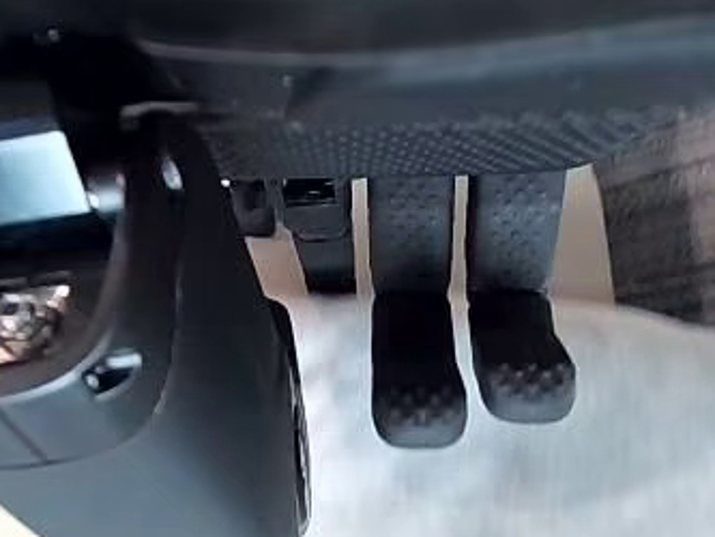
Q: What distance is the spot at (7, 424) from the camera at? Measure in centimetres. Round it. Say it as you would aloud.
A: four centimetres
Q: What distance is the spot at (552, 392) from the camera at? Measure in centimetres. Round it. Say it as you would aloud.
A: twelve centimetres
Q: What distance is the spot at (447, 147) from the camera at? Measure in centimetres. Round it. Say it as you would aloud.
A: eight centimetres
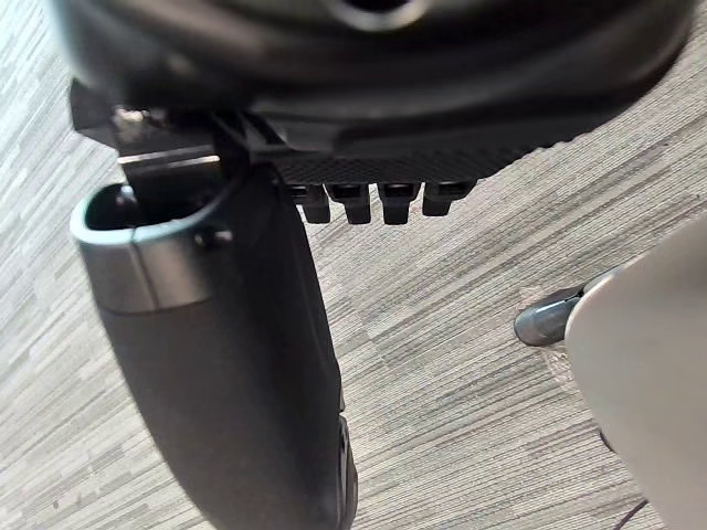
Q: What distance is the spot at (20, 430) from the camera at? Measure in centimetres. Round it. Say it as you would aloud.
A: one hundred nine centimetres
Q: What distance is the spot at (96, 362) from the camera at? Measure in centimetres. Round it. Say it as you would aloud.
A: ninety-five centimetres
Q: What distance is the spot at (172, 498) from the camera at? Measure in centimetres. Round it. Say it as you would aloud.
A: eighty-two centimetres
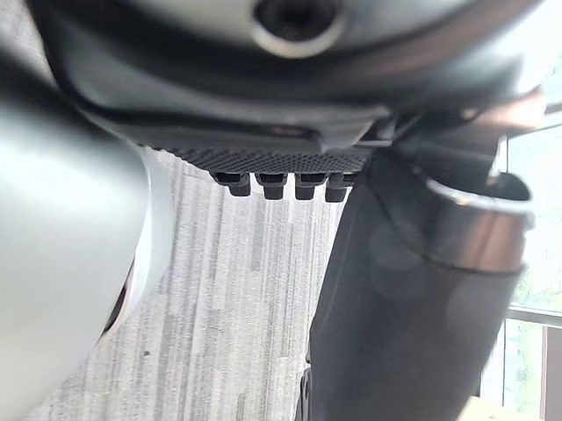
Q: What distance is the spot at (48, 351) from the camera at? Measure in centimetres. Round it. Say it as you would aloud.
A: seven centimetres
Q: What distance is the spot at (50, 220) from the camera at? Measure in centimetres. Round it. Say it as you would aloud.
A: six centimetres
Q: What distance is the spot at (287, 389) from the camera at? Measure in centimetres. Round it. Say it as you would aloud.
A: seventy-nine centimetres
